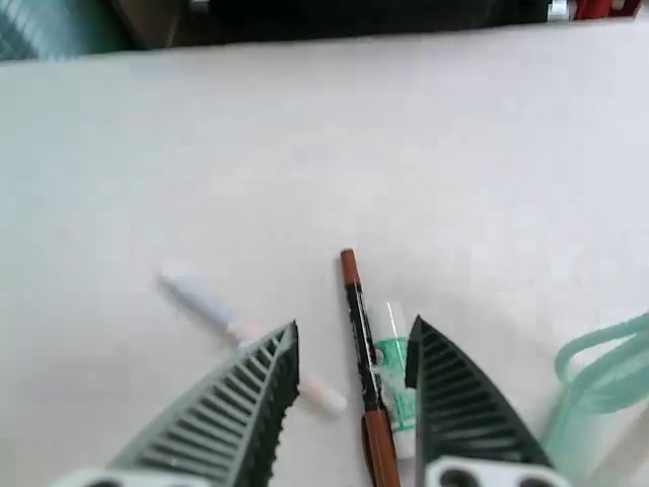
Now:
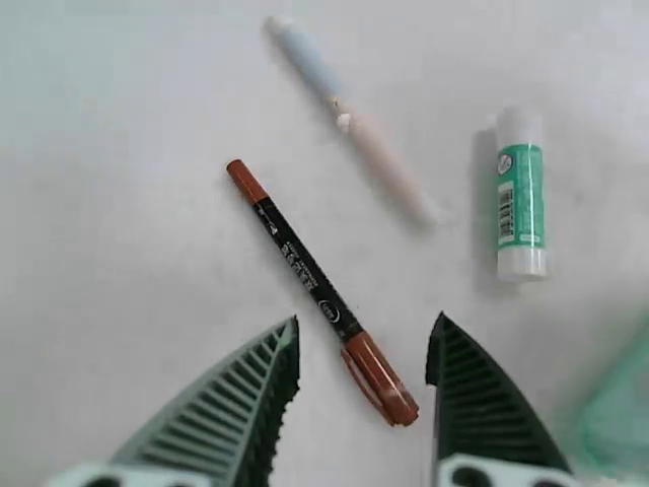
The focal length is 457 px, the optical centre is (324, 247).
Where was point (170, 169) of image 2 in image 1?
[120, 422]
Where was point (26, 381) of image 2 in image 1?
out of view
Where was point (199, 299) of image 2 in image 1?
out of view
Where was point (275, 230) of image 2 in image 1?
hidden
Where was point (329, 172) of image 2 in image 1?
hidden
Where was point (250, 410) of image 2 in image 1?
on the gripper
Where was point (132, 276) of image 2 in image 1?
out of view
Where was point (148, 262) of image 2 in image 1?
out of view
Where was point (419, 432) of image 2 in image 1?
out of view
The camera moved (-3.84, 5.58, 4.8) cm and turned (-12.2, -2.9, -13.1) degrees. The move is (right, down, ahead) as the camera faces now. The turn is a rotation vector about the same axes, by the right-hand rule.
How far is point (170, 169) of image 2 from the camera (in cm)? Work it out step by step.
Match in image 1: (120, 422)
Lens distortion: small
Without the rotation = (120, 422) rotated by (12.2, 2.9, 13.1) degrees = (134, 272)
Disparity in y = 272 - 169 = 103 px
Pixels from centre = 272 - 247 = 25 px
Depth = (focal length · move down - pixels from centre · move ahead) / disparity = (457 · 5.58 - 25 · 4.8) / 103 = (2550.06 - 120) / 103 = 2430.06 / 103 = 23.6 cm
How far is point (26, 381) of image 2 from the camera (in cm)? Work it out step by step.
Match in image 1: out of view, so can't triangulate
Depth by eye ≈ 21.8 cm
